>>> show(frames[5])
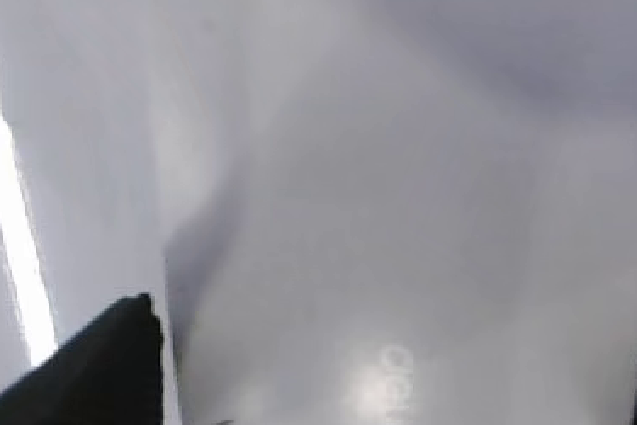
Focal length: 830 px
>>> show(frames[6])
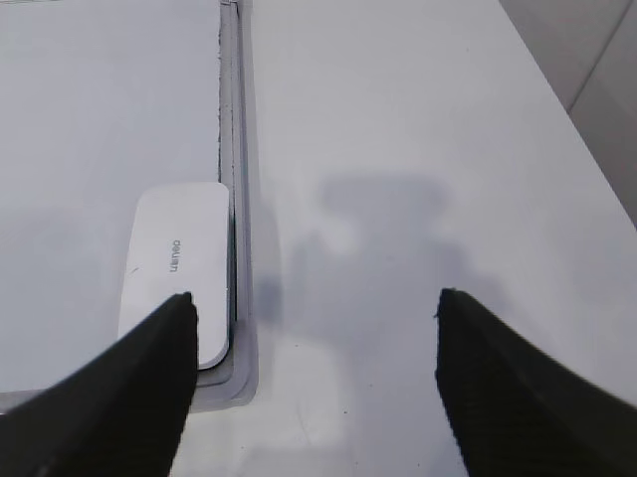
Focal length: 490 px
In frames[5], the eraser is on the right.
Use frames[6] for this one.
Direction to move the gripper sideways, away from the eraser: right.
